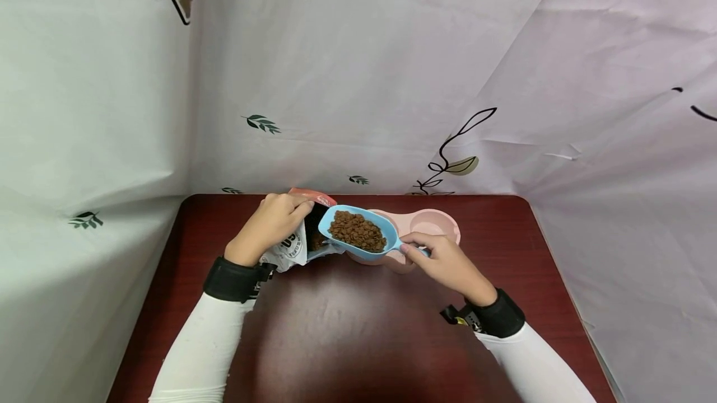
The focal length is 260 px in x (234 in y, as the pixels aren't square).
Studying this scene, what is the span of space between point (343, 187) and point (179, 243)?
42.8 cm

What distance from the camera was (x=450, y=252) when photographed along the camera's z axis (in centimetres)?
38.2

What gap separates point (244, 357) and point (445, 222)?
558 mm

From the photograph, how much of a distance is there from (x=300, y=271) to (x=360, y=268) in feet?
0.475

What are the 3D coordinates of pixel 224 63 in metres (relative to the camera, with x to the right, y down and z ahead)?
(-0.178, -0.207, 0.347)

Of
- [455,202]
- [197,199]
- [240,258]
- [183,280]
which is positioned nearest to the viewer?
[240,258]

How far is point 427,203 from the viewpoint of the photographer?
83.5cm

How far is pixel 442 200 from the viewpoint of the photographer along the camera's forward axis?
0.822 m

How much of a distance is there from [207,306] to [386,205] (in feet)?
1.911

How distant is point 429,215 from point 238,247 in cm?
46.1

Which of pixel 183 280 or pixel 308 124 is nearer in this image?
pixel 308 124

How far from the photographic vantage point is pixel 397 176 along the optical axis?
648 mm

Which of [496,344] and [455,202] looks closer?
[496,344]

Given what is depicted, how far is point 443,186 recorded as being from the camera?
0.707 m

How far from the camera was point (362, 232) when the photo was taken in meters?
0.447

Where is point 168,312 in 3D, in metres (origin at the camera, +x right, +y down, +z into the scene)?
(-0.392, 0.254, 0.537)

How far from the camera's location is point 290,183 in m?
0.683

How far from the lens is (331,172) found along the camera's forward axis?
634 mm

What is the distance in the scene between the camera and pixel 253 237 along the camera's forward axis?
370 millimetres

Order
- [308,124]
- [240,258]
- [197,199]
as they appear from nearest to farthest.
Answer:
[240,258] < [308,124] < [197,199]

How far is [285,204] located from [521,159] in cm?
55.9

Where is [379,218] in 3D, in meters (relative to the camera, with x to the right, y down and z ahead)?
(0.039, 0.032, 0.460)

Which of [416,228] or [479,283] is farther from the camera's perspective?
[416,228]
